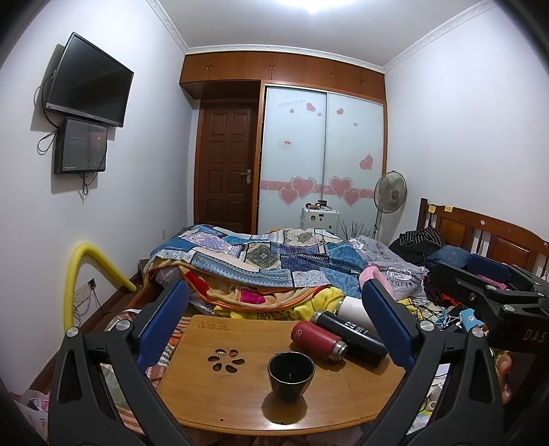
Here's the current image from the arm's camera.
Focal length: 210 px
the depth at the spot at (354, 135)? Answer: It's about 220.5 centimetres away.
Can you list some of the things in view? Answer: Cup, flasks, table, bed, fan, TV, wardrobe
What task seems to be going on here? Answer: The gripper seems to be getting ready to handle the cup or flasks on the table.
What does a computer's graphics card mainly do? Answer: It renders images for the display
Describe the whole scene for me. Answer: This is a bedroom with a small wooden table in front of a bed piled with blankets and clothes. A dark cup stands on the table near some flasks lying on their sides, and black gripper arms reach in from both sides. A wall-mounted screen, a brown door, a wardrobe with heart decorations and a fan are also visible.
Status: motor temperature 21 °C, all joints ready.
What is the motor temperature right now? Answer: 21 °C
